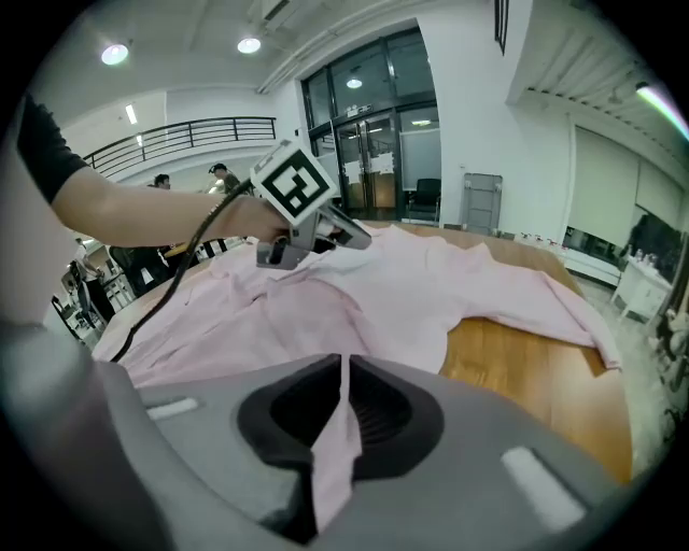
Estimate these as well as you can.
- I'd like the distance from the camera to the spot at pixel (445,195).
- 100.7 in.
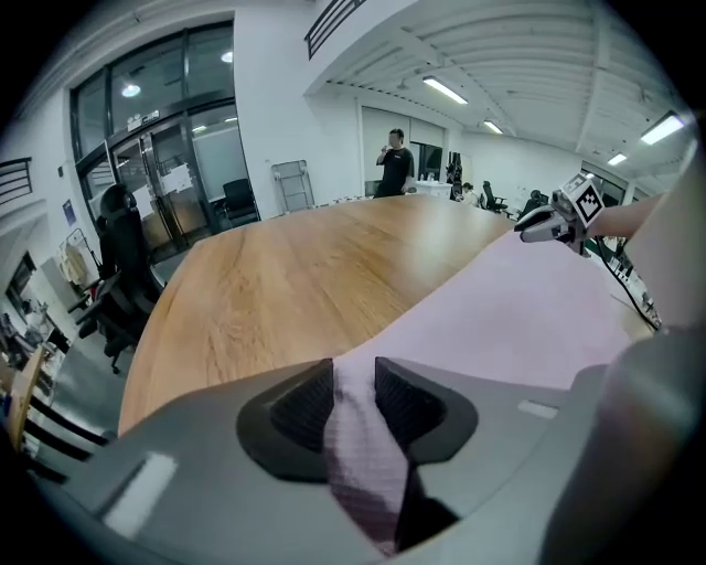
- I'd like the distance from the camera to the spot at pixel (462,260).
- 9.6 in.
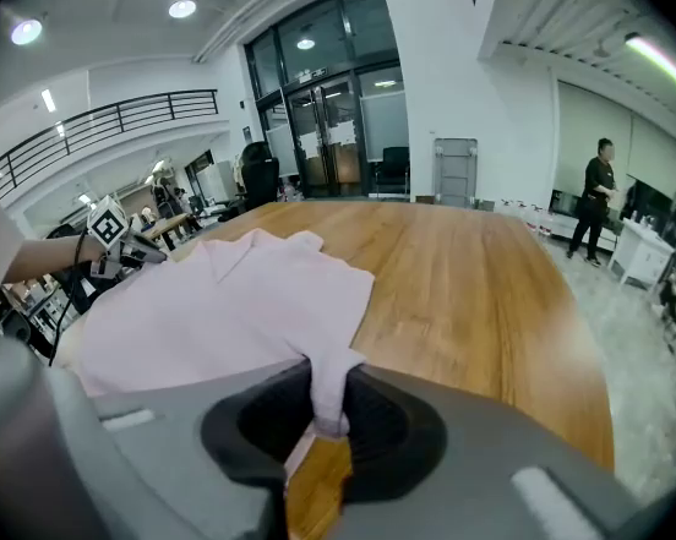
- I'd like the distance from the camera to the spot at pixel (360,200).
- 144.2 in.
